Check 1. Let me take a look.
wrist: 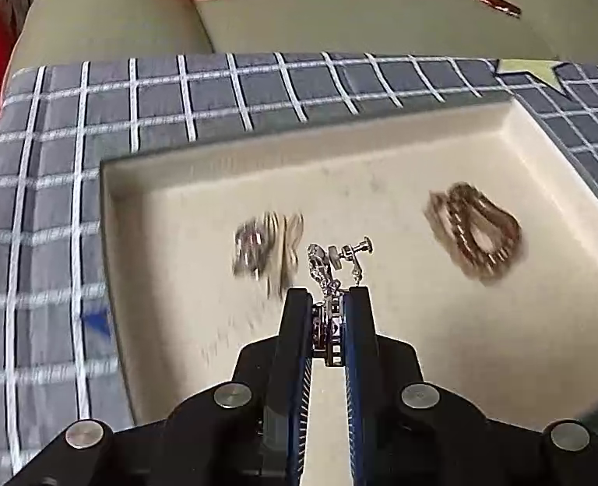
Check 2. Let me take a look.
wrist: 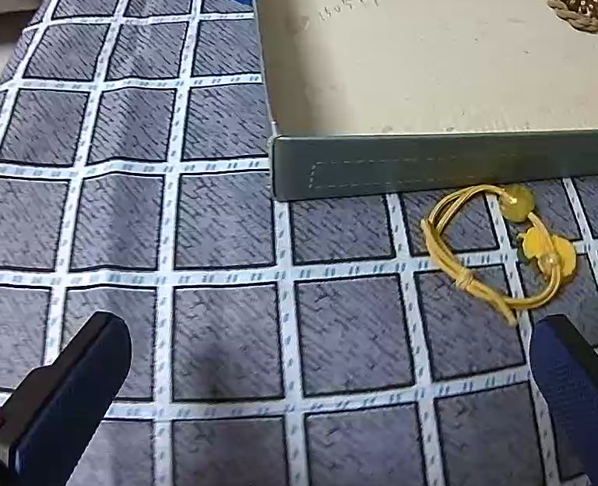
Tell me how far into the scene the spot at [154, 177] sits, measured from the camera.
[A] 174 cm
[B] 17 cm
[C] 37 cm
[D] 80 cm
B
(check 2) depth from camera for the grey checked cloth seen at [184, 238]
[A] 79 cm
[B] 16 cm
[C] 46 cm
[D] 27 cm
B
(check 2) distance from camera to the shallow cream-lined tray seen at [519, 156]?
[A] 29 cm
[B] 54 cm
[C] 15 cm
C
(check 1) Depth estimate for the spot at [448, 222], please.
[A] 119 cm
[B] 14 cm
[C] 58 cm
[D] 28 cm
D
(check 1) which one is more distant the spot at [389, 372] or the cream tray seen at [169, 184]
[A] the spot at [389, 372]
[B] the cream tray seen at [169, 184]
B
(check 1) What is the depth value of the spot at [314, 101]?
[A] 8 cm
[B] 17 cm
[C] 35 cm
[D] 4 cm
C
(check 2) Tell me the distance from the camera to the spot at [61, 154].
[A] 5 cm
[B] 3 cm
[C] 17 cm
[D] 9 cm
C
